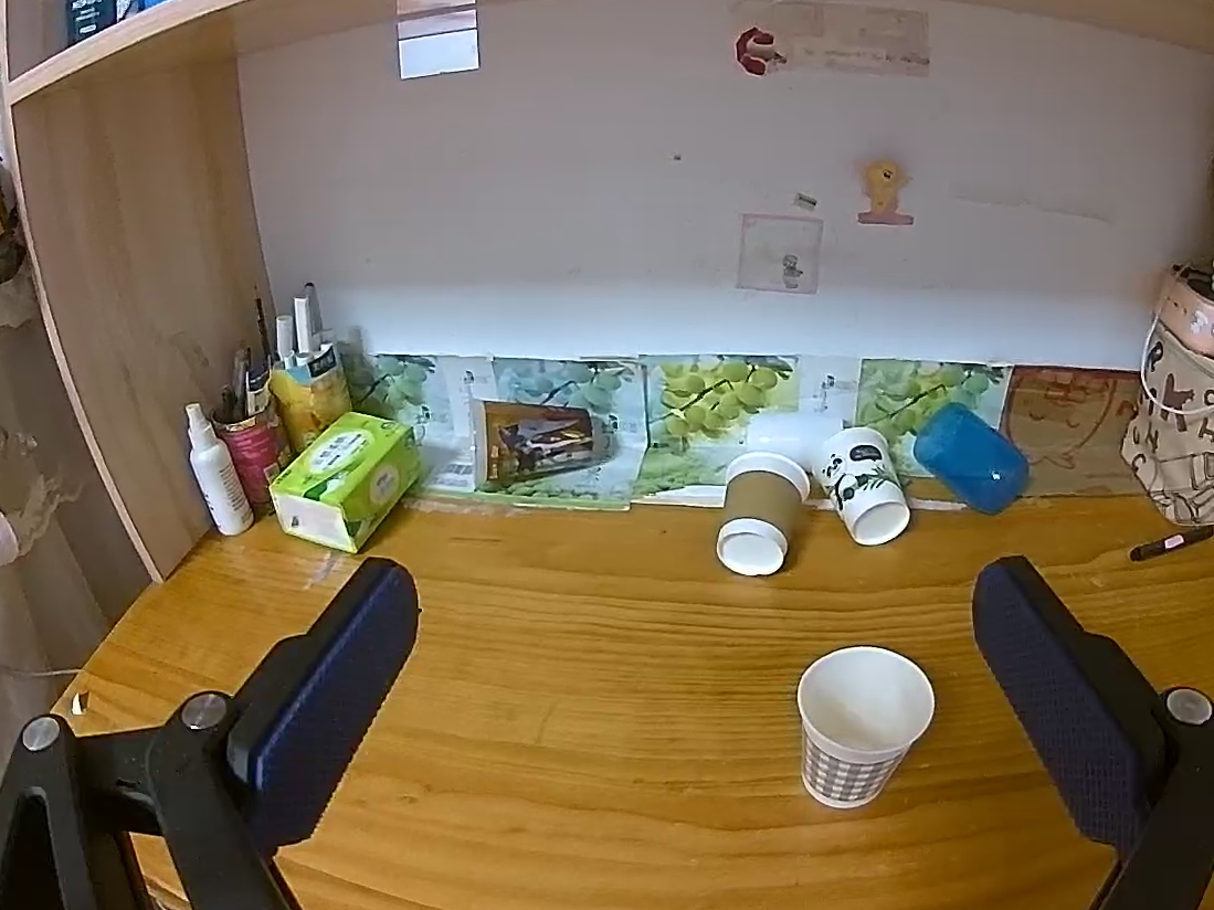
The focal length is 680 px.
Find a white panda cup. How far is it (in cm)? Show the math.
Location: (865, 483)
Opposite edges: (841, 431), (882, 543)
Apparent size = √((882 - 841)² + (543 - 431)²) = 119 px
Real size ≈ 10.2 cm
Distance = focal length × real size / apparent size = 680 × 10.2 / 119 = 58.3 cm
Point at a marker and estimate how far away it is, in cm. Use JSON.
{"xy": [1172, 542], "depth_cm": 48.7}
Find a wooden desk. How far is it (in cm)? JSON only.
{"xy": [576, 845], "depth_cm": 31.0}
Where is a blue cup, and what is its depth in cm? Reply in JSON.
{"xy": [970, 455], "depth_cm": 57.9}
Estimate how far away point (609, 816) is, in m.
0.33
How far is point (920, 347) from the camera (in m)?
0.62
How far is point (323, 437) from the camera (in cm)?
58.5
